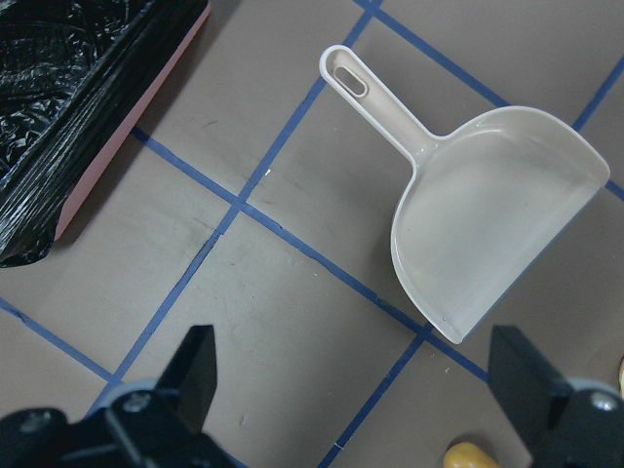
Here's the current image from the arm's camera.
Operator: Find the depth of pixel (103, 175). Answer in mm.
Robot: I'd say 467 millimetres.
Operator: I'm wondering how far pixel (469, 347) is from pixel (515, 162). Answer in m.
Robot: I'd say 0.198 metres.
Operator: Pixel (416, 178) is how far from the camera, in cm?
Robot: Its depth is about 46.3 centimetres.
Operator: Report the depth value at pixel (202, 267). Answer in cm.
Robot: It's about 47.5 centimetres away.
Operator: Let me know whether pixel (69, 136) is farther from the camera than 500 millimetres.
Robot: No.
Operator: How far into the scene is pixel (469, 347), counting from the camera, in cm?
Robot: The camera is 48.1 centimetres from pixel (469, 347).
